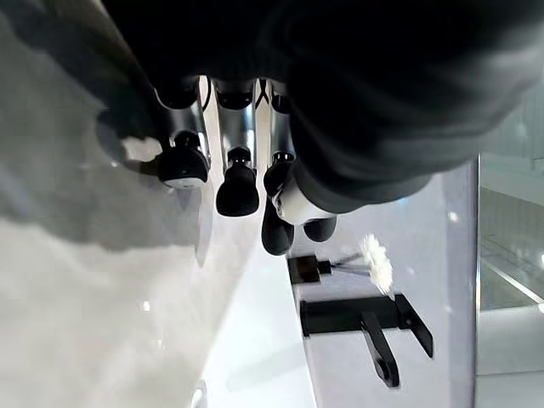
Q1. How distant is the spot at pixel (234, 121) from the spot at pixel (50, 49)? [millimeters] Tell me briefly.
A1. Close to 82mm.

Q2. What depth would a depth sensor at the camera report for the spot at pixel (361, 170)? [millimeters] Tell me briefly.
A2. Close to 64mm.

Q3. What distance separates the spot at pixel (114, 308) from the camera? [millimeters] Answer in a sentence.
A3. It's about 78mm away.

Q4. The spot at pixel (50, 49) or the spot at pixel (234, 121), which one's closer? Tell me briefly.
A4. Looks like the spot at pixel (50, 49).

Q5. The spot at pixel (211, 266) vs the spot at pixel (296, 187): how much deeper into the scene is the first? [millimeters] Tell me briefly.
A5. Close to 74mm.

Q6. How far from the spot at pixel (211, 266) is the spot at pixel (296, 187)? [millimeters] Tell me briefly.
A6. Approximately 98mm.

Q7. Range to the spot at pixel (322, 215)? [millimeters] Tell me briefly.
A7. Depth: 103mm.

